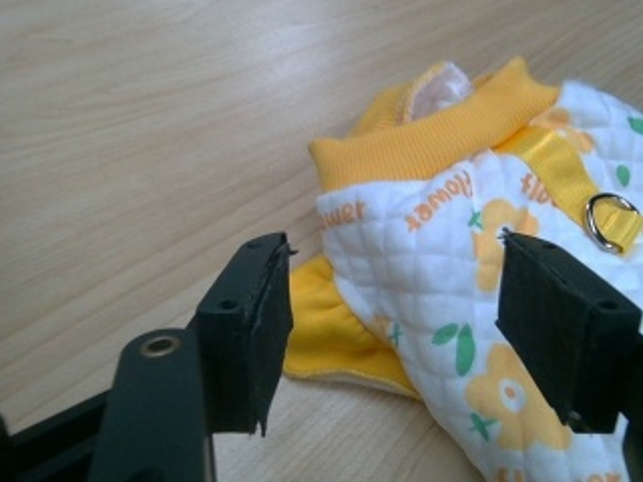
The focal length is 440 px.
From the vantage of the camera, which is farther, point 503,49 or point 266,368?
point 503,49

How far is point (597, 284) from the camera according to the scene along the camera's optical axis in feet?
0.234

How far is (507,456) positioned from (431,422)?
3.6 cm

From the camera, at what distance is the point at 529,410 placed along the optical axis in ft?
0.381

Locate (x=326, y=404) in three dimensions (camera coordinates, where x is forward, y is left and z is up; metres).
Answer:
(0.152, -0.002, -0.057)

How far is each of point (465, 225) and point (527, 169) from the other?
3.4 cm

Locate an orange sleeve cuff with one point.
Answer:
(330, 336)

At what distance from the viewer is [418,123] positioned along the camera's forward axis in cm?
15.6

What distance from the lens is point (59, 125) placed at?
21.8 centimetres

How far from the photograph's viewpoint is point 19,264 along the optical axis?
177mm

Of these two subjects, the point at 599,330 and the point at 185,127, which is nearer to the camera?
the point at 599,330

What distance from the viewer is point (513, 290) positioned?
9.0 cm

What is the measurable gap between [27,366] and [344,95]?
18.6 cm

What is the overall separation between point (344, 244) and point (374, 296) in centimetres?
2.1

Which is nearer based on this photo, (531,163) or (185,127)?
(531,163)

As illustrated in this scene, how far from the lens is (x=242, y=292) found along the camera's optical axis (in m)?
0.075

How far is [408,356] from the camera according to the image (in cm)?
13.5

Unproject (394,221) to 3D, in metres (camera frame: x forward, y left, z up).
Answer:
(0.137, -0.023, 0.006)
